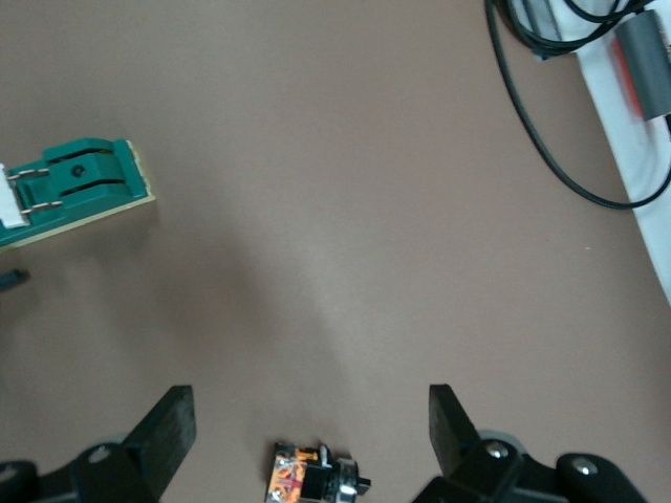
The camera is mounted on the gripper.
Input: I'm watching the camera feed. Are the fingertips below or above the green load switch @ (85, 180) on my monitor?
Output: The fingertips appear below the green load switch @ (85, 180) in the picture.
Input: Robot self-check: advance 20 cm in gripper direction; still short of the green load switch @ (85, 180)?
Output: No
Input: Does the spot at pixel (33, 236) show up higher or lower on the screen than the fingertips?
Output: The spot at pixel (33, 236) is higher in the shot.
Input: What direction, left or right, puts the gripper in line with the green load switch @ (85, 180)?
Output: From what I can see, left.
